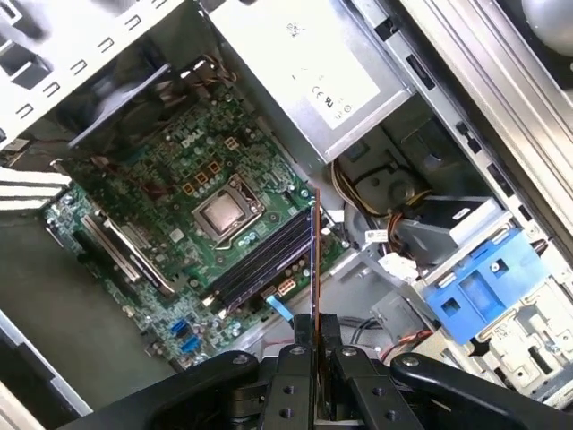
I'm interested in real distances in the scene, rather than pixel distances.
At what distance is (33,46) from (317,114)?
0.339 metres

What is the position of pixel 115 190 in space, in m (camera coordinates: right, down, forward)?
(-0.179, -0.030, 0.369)

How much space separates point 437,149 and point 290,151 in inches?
6.56

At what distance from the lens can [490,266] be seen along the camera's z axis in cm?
24.8

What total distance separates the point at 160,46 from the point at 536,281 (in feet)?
1.028

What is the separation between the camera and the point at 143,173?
384mm

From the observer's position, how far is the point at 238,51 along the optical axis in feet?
0.782

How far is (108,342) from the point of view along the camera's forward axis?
34.2 centimetres

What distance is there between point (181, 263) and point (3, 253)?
154 millimetres

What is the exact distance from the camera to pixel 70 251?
38.6 cm

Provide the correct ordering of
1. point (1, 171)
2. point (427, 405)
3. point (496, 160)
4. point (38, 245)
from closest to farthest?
point (427, 405), point (496, 160), point (1, 171), point (38, 245)

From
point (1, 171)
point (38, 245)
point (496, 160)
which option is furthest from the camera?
point (38, 245)

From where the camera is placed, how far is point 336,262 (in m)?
0.404

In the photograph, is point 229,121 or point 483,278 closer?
point 483,278

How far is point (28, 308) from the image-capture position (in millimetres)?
290

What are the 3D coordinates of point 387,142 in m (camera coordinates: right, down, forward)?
(0.113, -0.085, 0.398)

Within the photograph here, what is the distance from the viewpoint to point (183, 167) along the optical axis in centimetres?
38.5

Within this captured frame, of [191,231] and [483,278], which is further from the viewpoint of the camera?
[191,231]

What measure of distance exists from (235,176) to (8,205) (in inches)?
8.54

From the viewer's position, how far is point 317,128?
24.4cm

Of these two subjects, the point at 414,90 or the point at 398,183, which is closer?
the point at 414,90

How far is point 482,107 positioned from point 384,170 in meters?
0.172

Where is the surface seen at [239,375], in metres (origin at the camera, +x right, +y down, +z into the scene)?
(-0.014, 0.045, 0.102)
